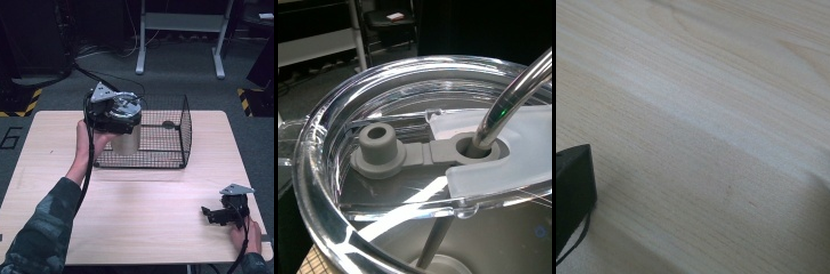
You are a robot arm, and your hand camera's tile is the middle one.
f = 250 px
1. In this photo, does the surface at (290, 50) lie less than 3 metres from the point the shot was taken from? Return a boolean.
true
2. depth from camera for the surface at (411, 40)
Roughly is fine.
2.7 metres
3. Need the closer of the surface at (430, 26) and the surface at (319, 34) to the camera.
the surface at (430, 26)
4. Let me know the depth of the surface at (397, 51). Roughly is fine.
2.6 metres
